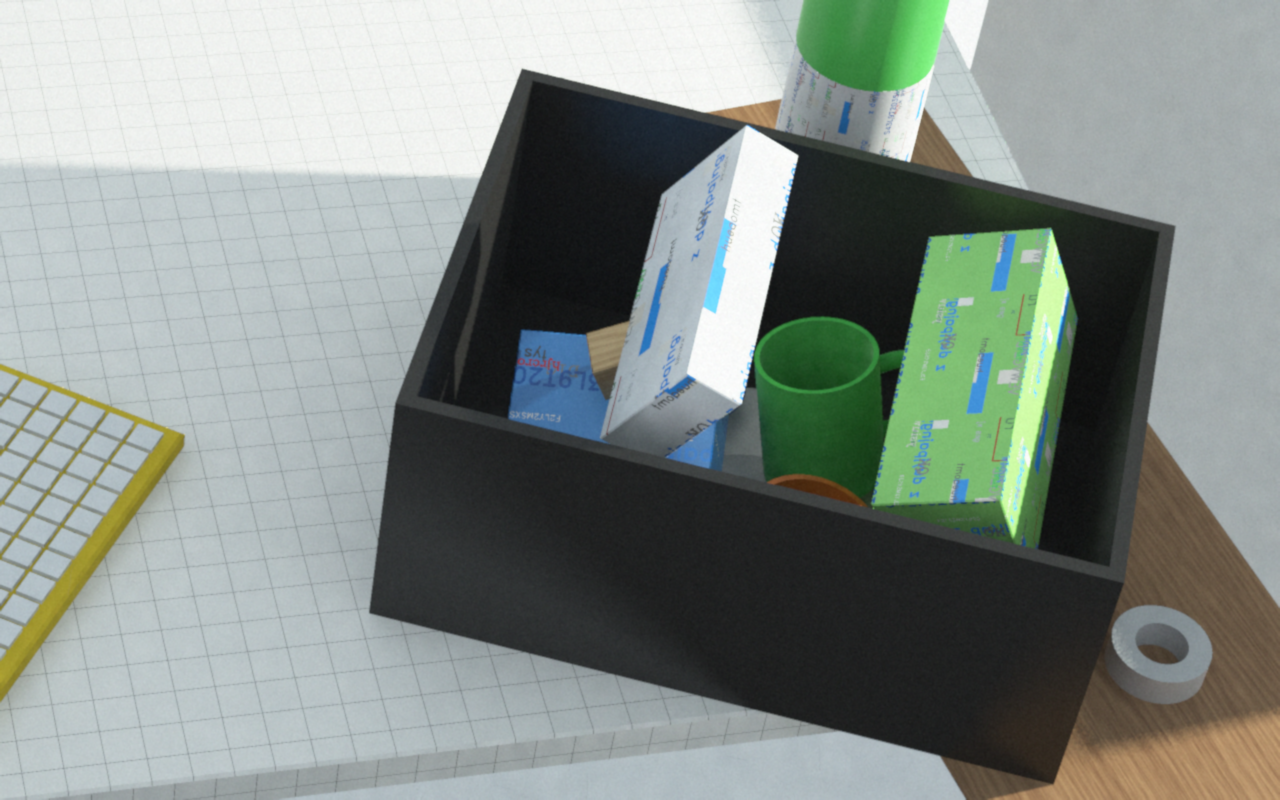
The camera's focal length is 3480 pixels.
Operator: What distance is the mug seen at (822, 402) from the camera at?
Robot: It's 1.99 metres away.
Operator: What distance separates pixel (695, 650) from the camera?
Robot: Somewhere near 1.95 metres.
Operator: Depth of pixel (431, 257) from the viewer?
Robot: 2.20 metres, roughly.
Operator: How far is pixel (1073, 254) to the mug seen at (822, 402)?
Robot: Straight line: 0.20 metres.
